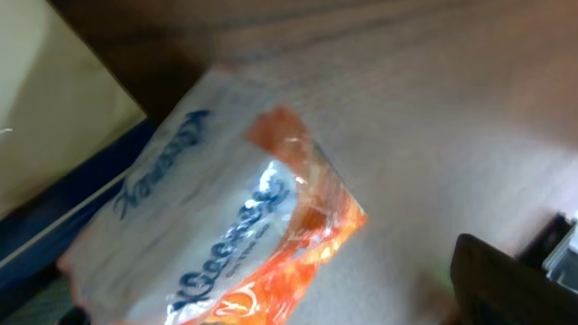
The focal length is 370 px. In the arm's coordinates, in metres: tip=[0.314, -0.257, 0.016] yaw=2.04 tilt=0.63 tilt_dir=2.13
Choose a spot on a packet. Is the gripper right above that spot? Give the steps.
Packet: at (234, 211)
Where the gripper would land: (227, 202)
Gap right in the image: about -0.017 m
Gap up in the image: about 0.026 m, ignoring height (the point only appears below the landing spot because of the viewpoint)
Image right, in the arm's axes = (cos(yaw), sin(yaw)) = (cos(2.04), sin(2.04)) = (-0.452, 0.892)
Image up, in the arm's axes = (-sin(yaw), cos(yaw)) = (-0.892, -0.452)
Move = gap right * image right + gap up * image up = -0.017 * (-0.452, 0.892) + 0.026 * (-0.892, -0.452) = (-0.016, -0.027) m
Target = tip + move = (0.314, -0.257) + (-0.016, -0.027) = (0.298, -0.284) m
Distance to move = sqrt((-0.016)^2 + (-0.027)^2) = 0.031 m
Lined up (within 0.02 m)? 0.031 >= 0.02, so no
